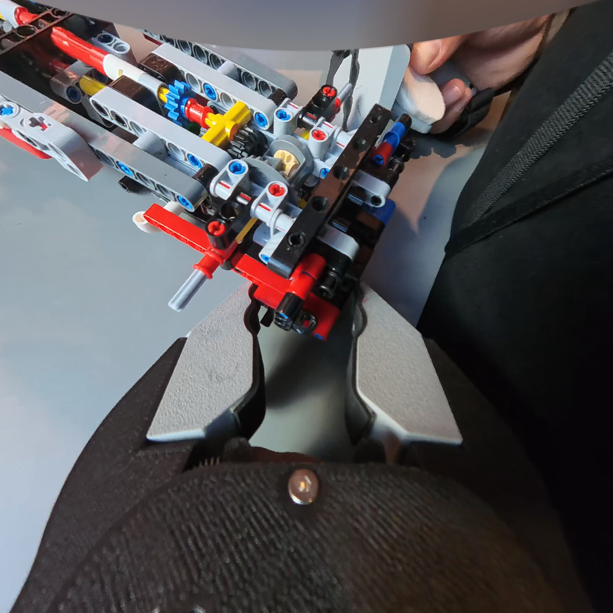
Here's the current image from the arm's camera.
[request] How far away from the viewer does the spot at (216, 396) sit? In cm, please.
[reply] 7.2 centimetres.
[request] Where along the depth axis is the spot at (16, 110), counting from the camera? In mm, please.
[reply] 90 millimetres.
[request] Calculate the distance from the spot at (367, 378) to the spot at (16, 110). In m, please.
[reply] 0.150 metres.
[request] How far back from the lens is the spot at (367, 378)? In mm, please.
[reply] 77 millimetres.
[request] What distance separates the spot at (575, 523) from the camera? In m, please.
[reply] 0.086 metres.
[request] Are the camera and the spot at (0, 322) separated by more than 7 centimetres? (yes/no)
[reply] Yes.
